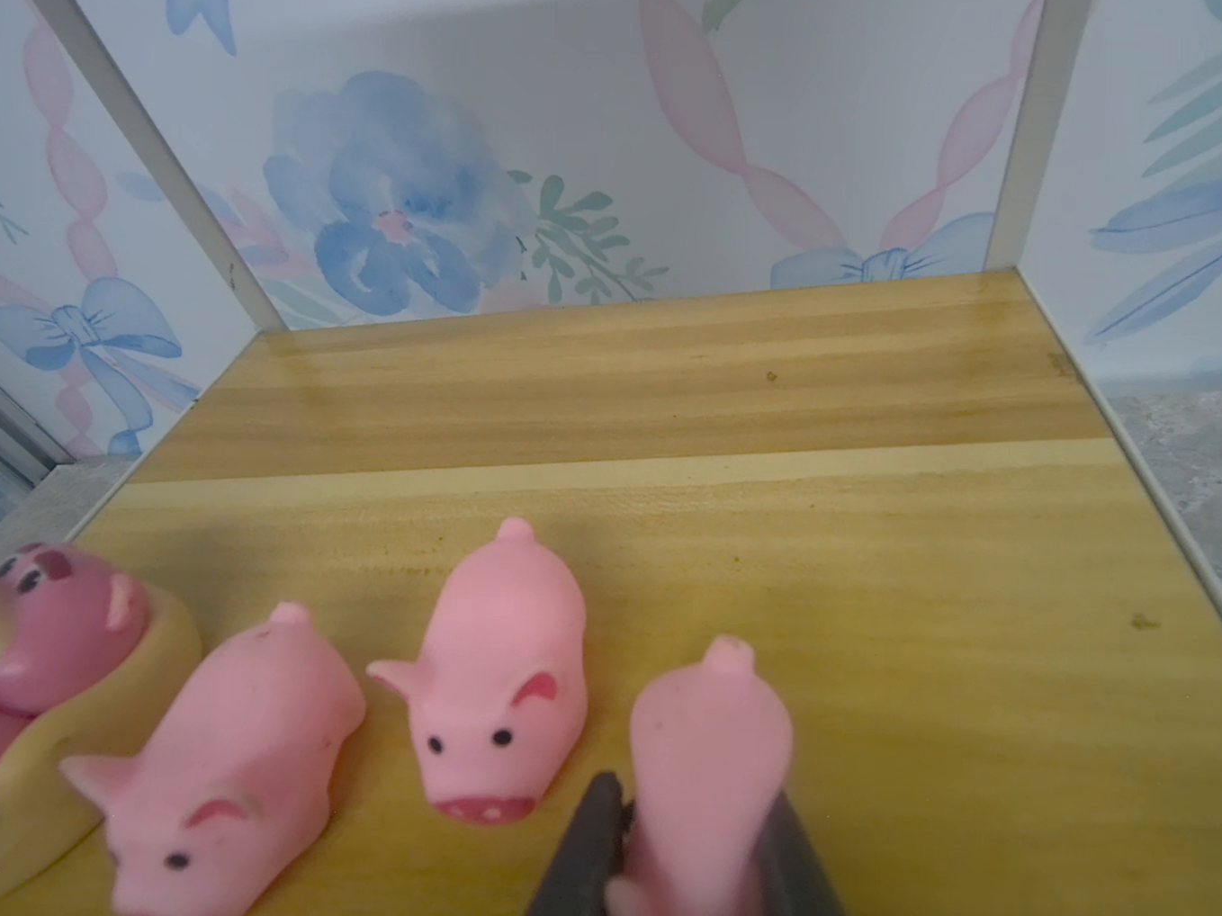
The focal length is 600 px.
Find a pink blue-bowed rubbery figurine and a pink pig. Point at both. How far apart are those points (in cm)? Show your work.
Pink blue-bowed rubbery figurine: pixel (709, 722), depth ≈ 8.6 cm
Pink pig: pixel (211, 805), depth ≈ 9.5 cm
Gap in the image plane ≈ 8.0 cm
Depth gap = 9.5 - 8.6 = 0.9 cm
Straight-line distance = √(gap in the image plane² + depth gap²) = √(8.0² + 0.9²) = 8.1 cm
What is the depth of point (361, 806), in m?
0.117
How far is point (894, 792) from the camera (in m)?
0.106
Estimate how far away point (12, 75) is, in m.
0.329
